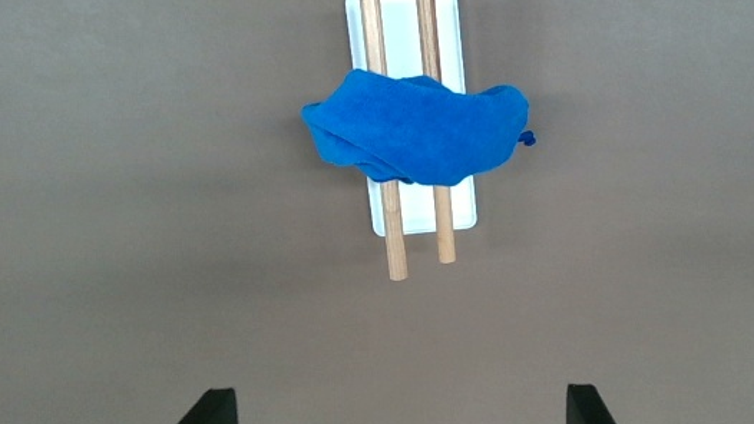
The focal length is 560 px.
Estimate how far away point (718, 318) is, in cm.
59.8
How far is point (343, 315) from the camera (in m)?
0.59
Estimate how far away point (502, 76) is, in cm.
54.4
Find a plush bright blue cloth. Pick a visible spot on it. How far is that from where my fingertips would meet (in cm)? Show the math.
Where the fingertips would meet: at (405, 396), depth ≈ 16.4 cm
Plush bright blue cloth: at (409, 129), depth ≈ 39.9 cm
Ahead = object depth − fingertip depth = 39.9 − 16.4 = 23.5 cm
Right of the fingertips ≈ -1.2 cm
Down from the fingertips ≈ -10.3 cm
Distance = √(ahead² + right² + down²) = √(23.5² + (-1.2)² + (-10.3)²) = 25.7 cm
